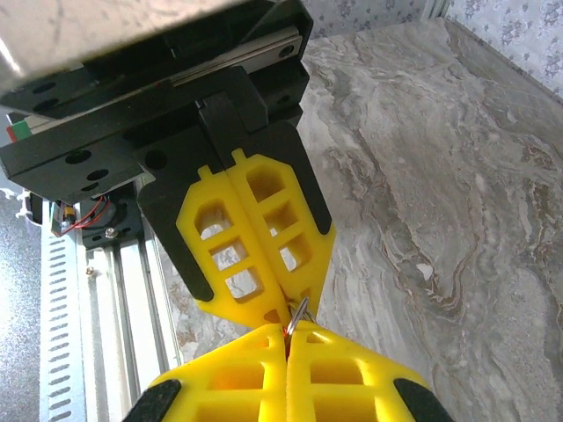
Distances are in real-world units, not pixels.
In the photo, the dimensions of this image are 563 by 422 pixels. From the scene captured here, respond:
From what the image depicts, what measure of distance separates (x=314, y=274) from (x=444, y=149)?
0.491m

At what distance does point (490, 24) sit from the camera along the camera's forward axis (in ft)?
2.337

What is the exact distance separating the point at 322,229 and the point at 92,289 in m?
0.362

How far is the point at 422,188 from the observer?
48.0cm

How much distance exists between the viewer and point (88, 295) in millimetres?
380

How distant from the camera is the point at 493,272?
1.336 feet

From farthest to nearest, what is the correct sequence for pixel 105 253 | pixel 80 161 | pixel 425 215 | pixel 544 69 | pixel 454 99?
pixel 544 69
pixel 454 99
pixel 425 215
pixel 105 253
pixel 80 161

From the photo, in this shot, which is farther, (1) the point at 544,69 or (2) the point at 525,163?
(1) the point at 544,69

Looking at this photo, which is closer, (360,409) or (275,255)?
(360,409)

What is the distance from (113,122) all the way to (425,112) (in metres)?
0.581

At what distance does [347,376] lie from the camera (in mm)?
73

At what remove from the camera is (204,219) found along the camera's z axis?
0.110 meters

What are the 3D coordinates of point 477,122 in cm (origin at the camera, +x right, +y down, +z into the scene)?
(32.3, -14.7, 56.5)

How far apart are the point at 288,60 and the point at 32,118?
0.087 m

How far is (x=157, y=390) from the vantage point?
0.200 ft

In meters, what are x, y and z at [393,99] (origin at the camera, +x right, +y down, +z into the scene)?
(0.193, -0.194, 0.595)

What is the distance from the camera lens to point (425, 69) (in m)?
0.652

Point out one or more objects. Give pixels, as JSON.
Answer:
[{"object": "ring", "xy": [299, 313]}]
